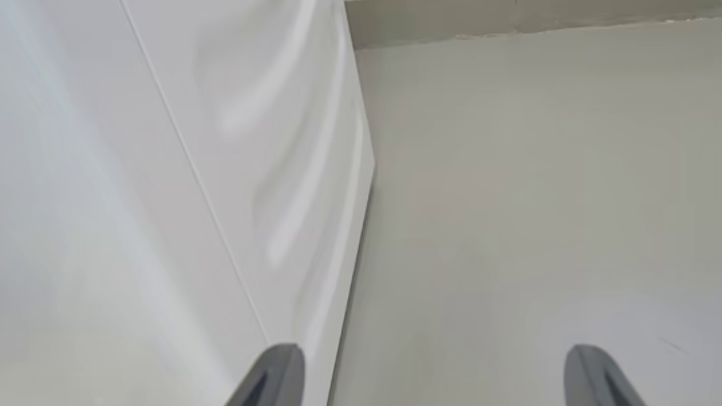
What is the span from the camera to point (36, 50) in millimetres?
223

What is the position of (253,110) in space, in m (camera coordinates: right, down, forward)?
(-0.059, -0.051, 0.379)

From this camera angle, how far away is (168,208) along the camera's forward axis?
28.5 centimetres

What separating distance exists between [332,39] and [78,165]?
35.0 centimetres

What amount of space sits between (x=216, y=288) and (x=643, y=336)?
13.60 inches

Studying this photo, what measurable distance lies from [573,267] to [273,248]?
11.58 inches

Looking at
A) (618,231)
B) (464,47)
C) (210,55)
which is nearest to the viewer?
(210,55)

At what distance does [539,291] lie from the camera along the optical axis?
553 millimetres

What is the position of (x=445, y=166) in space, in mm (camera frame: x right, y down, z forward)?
(94, -38, 717)

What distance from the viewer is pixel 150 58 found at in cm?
27.6

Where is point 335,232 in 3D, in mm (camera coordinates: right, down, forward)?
(-20, 25, 547)

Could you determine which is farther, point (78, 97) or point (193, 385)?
point (193, 385)

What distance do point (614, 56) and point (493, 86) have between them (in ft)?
0.527

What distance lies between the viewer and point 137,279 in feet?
0.949

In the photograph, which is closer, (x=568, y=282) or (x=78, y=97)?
(x=78, y=97)

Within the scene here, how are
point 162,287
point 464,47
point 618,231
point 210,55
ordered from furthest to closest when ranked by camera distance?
point 464,47, point 618,231, point 210,55, point 162,287

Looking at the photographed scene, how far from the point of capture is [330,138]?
1.774 feet

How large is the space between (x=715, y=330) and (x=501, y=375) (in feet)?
0.564

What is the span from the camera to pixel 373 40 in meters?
0.961

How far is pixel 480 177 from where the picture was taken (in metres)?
0.691

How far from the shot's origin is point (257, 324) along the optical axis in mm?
367

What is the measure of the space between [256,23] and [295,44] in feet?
0.228

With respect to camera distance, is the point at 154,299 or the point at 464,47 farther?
the point at 464,47
